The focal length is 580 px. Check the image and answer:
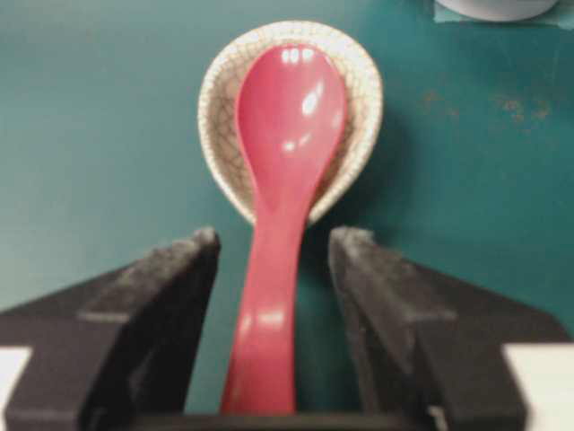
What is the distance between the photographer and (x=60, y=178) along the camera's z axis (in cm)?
21.8

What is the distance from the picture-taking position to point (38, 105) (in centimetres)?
23.8

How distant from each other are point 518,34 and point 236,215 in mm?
150

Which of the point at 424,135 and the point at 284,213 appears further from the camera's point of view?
the point at 424,135

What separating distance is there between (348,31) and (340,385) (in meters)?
0.16

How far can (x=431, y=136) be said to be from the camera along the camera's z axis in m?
0.22

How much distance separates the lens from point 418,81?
9.45 inches

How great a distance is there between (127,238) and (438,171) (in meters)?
0.12

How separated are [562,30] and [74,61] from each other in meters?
0.21

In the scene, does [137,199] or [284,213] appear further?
[137,199]

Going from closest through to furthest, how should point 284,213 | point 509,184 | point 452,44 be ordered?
point 284,213
point 509,184
point 452,44

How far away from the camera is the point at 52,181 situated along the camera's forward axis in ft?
0.71

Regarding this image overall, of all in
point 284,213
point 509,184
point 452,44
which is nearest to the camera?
point 284,213

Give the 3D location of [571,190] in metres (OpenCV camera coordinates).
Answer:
(0.103, -0.012, 0.209)

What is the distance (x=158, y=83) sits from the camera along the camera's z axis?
0.24 m

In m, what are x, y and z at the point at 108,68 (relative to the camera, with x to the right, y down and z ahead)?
(-0.075, -0.066, 0.249)

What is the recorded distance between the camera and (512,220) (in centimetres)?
20.3

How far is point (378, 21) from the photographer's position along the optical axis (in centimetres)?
26.0

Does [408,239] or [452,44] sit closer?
[408,239]

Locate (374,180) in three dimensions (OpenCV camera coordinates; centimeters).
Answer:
(3.3, -1.6, 21.4)

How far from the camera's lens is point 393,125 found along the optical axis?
0.23 meters

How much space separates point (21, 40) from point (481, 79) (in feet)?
0.66

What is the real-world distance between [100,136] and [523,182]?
16.1 cm
